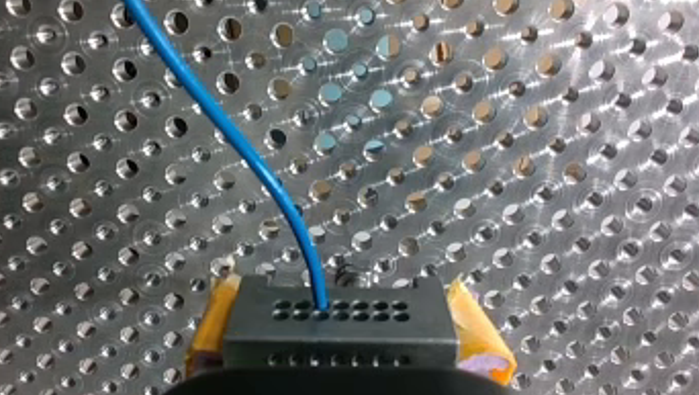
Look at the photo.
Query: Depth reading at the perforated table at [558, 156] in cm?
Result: Around 24.7 cm
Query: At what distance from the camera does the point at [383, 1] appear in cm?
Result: Around 22.9 cm
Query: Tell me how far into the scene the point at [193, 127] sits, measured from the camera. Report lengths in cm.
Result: Around 24.6 cm
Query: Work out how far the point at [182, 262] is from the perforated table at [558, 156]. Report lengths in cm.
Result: Around 16.4 cm
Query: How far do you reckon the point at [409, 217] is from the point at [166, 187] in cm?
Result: Around 10.2 cm
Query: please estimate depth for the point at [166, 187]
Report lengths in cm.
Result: Around 25.5 cm
